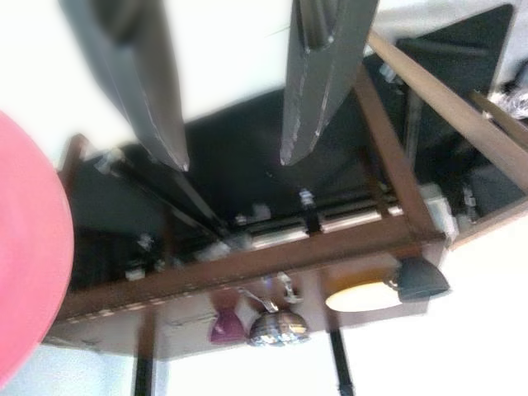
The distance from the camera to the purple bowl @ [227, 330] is 78 cm.
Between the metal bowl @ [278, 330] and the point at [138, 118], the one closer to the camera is the point at [138, 118].
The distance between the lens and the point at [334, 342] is 117 cm.
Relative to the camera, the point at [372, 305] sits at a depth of 85 cm.
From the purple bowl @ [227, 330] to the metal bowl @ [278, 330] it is 12 cm.
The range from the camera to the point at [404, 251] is 60 cm.
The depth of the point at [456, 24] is 91 cm.
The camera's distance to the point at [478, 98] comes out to 112 cm.
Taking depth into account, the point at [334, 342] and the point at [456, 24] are 106 cm apart.
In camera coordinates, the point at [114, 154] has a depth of 117 cm.
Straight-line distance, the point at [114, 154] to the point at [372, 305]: 96 cm.
